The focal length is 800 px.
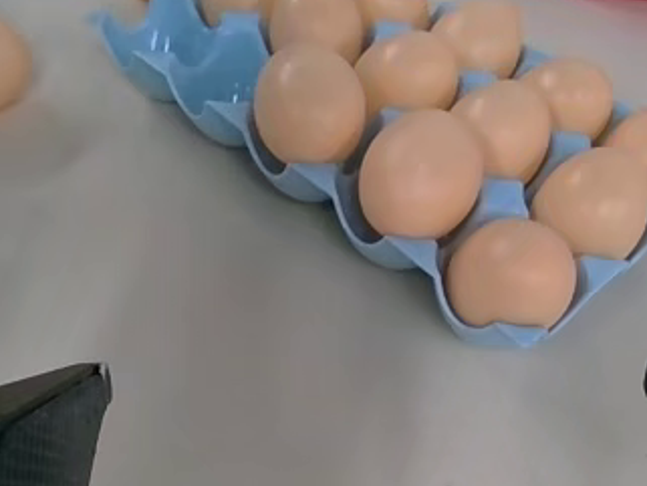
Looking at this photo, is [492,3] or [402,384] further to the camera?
[492,3]

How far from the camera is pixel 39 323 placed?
10.48 inches

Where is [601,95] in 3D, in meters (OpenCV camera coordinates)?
(0.112, -0.059, 0.326)

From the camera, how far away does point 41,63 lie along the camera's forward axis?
1.238ft

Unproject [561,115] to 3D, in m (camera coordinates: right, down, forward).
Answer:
(0.094, -0.050, 0.320)

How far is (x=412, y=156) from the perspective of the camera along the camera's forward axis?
0.273m

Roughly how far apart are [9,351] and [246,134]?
118 mm

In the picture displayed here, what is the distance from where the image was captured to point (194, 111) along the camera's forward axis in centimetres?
33.5

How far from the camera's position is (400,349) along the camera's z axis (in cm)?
27.6

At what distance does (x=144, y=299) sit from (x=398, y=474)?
0.107 m

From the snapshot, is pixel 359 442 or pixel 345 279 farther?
pixel 345 279

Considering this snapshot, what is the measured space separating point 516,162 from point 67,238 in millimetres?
168

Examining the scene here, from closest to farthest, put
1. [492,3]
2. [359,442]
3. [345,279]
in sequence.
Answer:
[359,442] → [345,279] → [492,3]

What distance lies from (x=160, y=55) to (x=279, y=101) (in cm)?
7.6

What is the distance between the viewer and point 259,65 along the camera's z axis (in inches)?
14.02

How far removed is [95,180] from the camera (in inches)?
12.66

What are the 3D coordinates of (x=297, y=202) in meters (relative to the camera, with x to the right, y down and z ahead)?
(-0.011, -0.016, 0.328)

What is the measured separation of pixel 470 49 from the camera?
0.357 meters

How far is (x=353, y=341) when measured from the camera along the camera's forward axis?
0.276m

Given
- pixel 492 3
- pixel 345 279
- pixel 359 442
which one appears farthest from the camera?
pixel 492 3

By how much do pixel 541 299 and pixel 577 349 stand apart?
0.050 metres

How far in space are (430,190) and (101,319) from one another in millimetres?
119
